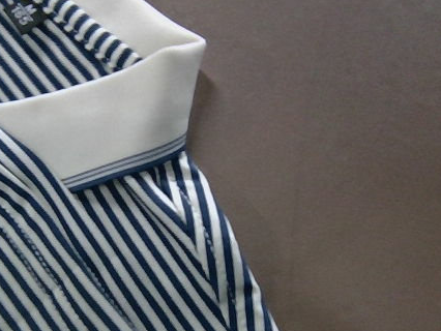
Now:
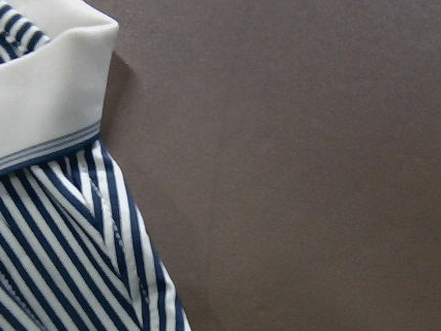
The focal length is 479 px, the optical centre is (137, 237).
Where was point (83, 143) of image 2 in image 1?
[172, 154]
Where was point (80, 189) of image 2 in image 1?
[170, 198]
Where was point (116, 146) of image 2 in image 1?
[199, 155]
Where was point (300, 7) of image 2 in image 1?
[378, 22]
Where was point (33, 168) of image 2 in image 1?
[126, 177]
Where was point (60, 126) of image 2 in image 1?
[152, 139]
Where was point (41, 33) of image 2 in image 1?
[131, 50]
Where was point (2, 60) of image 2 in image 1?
[91, 76]
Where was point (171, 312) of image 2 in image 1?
[259, 313]
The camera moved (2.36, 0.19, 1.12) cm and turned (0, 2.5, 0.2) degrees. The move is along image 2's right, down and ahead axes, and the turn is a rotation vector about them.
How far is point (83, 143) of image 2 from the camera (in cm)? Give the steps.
Same point in image 1: (172, 154)
Lens distortion: small
With the camera's turn undone = (172, 154) rotated by (0, -2.5, -0.2) degrees = (151, 154)
Disparity in x = 151 - 83 = 68 px
Pixels from centre = 151 - 137 = 14 px
Depth = (focal length * move right - pixels from centre * move ahead) / disparity = (479 * 2.36 - 14 * 1.12) / 68 = (1130.44 - 15.68) / 68 = 1114.76 / 68 = 16.4 cm
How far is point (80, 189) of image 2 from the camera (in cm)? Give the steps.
Same point in image 1: (170, 198)
Lens distortion: small
With the camera's turn undone = (170, 198) rotated by (0, -2.5, -0.2) degrees = (149, 198)
Disparity in x = 149 - 80 = 69 px
Pixels from centre = 149 - 137 = 12 px
Depth = (focal length * move right - pixels from centre * move ahead) / disparity = (479 * 2.36 - 12 * 1.12) / 69 = (1130.44 - 13.44) / 69 = 1117 / 69 = 16.2 cm
